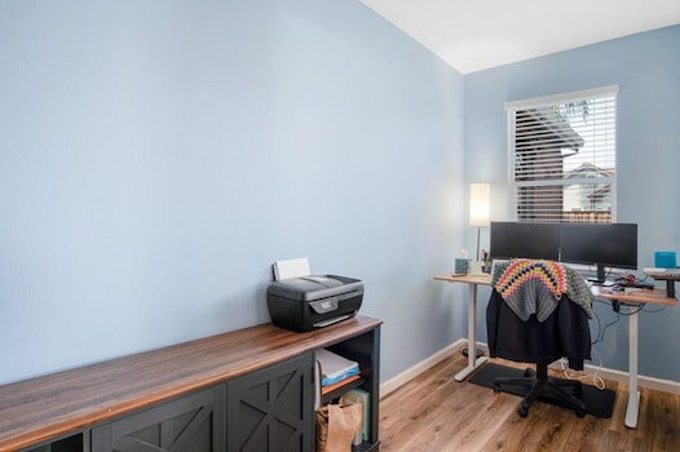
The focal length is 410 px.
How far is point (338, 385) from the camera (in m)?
1.993
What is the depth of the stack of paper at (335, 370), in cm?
205.7
